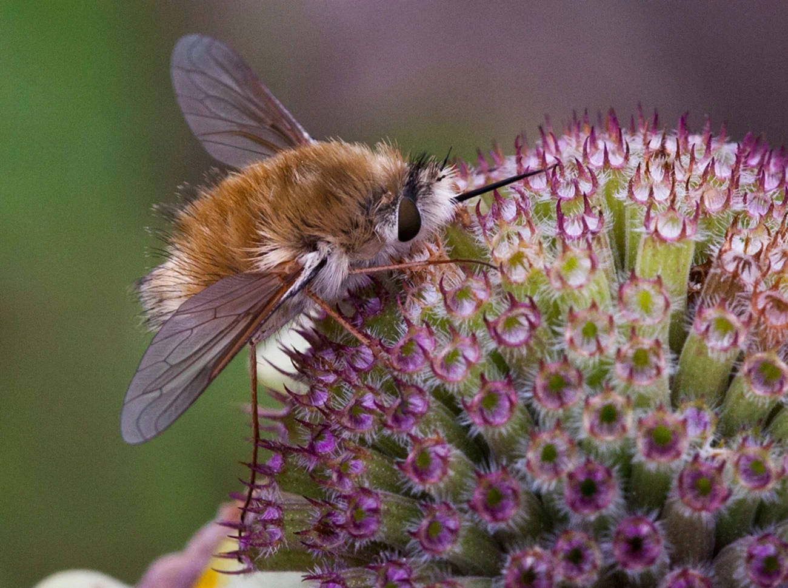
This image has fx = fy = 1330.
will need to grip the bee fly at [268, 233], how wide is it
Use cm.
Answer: 1.1 cm
